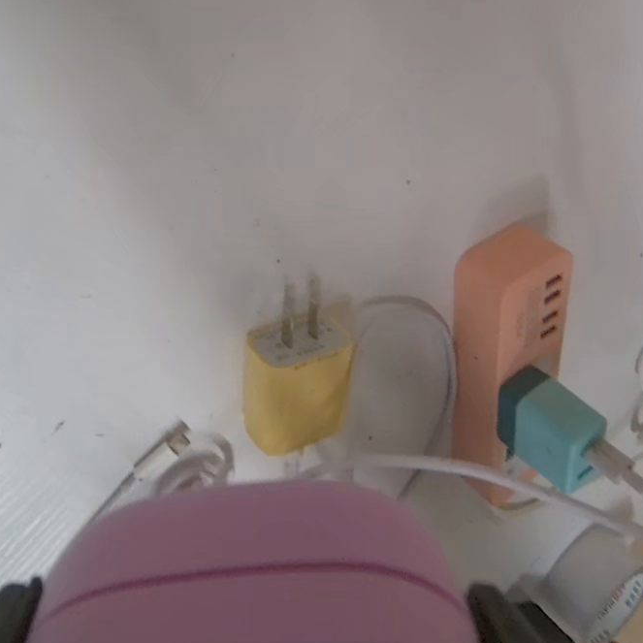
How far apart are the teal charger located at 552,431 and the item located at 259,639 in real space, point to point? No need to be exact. Around 29 centimeters.
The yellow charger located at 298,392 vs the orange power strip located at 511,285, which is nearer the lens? The yellow charger is closer.
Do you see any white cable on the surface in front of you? Yes, there is.
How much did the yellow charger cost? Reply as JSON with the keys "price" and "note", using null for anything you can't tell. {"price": null, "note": "I can't tell the price from what I see."}
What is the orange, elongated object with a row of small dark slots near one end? A power strip.
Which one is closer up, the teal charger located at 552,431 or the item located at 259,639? I'd say the item located at 259,639.
